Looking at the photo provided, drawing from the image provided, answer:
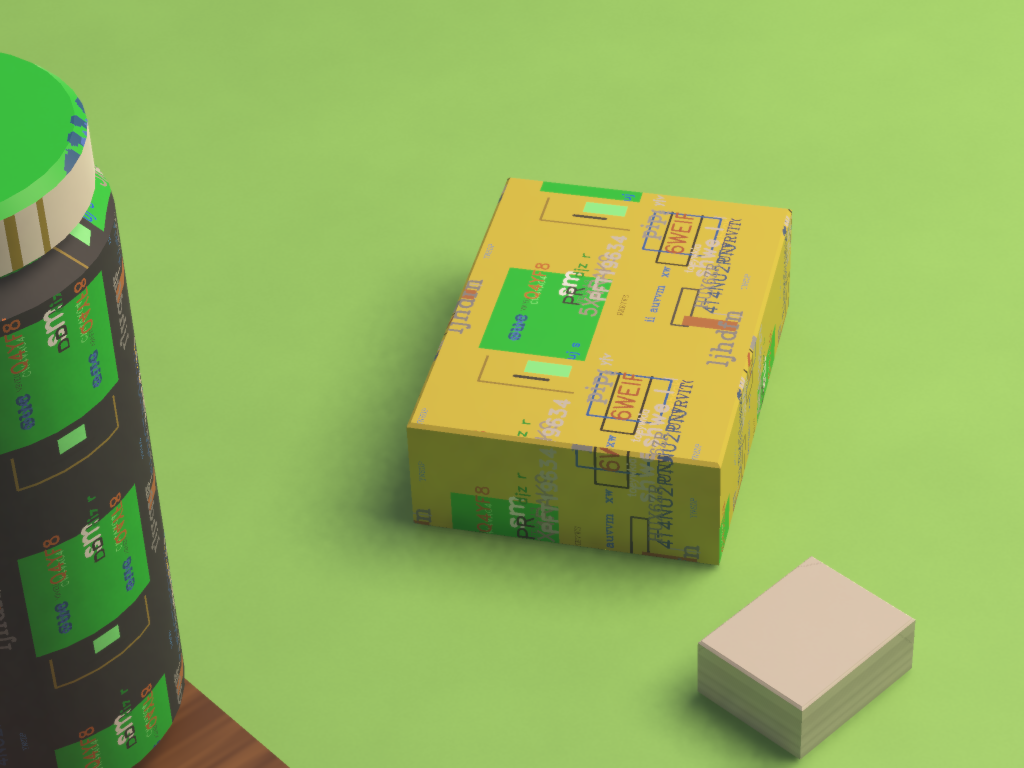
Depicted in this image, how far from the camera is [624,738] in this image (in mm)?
584

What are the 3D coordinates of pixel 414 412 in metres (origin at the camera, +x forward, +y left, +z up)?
(0.619, 0.021, -0.006)

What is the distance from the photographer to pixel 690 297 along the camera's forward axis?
25.45 inches

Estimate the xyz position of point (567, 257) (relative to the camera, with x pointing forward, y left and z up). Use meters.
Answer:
(0.659, -0.013, 0.029)

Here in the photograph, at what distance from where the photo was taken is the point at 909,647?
591mm

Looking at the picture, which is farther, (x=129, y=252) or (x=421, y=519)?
(x=129, y=252)

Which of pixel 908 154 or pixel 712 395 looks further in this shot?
pixel 908 154

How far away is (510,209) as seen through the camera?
674mm

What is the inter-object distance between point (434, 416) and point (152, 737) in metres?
0.09

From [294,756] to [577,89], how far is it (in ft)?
0.80

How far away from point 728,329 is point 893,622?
0.277 feet

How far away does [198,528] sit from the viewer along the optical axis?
63.7cm

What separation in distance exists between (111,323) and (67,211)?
0.091ft

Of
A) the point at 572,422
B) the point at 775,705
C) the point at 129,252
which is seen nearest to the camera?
the point at 775,705

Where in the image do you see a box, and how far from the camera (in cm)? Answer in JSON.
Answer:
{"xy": [603, 371], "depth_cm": 62.8}

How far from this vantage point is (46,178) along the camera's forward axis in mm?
491

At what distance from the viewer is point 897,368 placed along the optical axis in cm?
67.1

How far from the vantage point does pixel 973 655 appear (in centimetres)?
59.9
